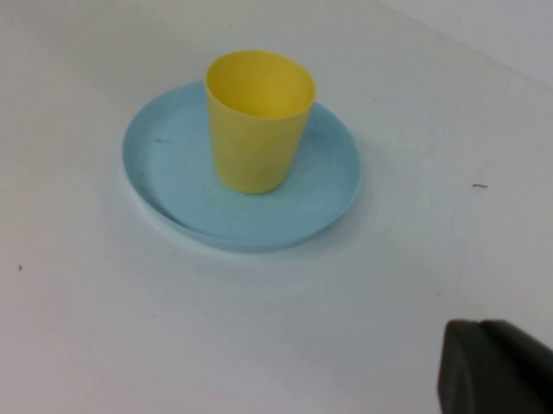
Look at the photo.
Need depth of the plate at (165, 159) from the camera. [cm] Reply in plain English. Roughly 39.2 cm from the viewpoint.
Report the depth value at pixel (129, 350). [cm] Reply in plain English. It's about 29.8 cm away.
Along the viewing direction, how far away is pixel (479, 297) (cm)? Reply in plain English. 34.8 cm from the camera.
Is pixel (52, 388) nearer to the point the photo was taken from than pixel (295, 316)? Yes
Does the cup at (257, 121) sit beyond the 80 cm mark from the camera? No
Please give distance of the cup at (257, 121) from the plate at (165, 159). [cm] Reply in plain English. They're about 10.5 cm apart.
